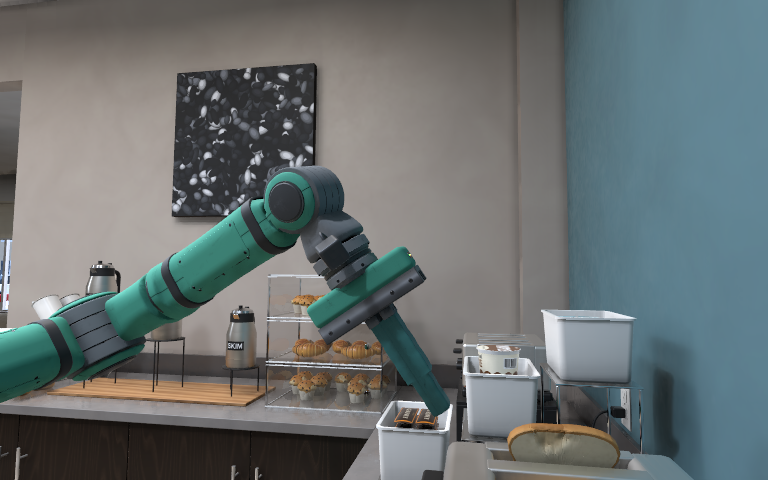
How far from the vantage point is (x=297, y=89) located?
2.32m

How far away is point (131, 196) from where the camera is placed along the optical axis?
97.98 inches

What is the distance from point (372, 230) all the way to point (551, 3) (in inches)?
48.76

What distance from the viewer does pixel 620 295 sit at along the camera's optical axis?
127.4cm

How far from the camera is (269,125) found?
2.34m

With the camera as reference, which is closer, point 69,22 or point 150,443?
point 150,443

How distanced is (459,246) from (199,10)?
180.0 centimetres

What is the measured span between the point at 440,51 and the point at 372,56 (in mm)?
323

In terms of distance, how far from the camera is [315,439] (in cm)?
161.2

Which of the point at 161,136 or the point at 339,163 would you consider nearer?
the point at 339,163

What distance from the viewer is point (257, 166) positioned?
2.33 metres

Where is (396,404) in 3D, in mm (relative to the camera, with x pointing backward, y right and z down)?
(-1134, 29, 385)

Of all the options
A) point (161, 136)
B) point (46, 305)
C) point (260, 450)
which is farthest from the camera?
point (161, 136)

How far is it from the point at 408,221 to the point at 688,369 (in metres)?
1.45

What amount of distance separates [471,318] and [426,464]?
125.2 cm

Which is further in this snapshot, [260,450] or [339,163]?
[339,163]

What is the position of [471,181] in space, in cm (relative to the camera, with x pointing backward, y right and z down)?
(-218.2, 39.4, -26.4)

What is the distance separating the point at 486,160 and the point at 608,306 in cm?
97.9

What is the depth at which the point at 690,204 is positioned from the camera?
0.86m

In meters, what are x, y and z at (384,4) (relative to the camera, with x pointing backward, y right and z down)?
(-2.319, 0.002, -1.128)

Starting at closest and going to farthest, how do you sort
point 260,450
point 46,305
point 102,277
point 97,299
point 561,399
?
point 97,299
point 260,450
point 561,399
point 102,277
point 46,305

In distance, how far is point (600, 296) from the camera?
58.01 inches

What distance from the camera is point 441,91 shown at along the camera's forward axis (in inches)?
88.09
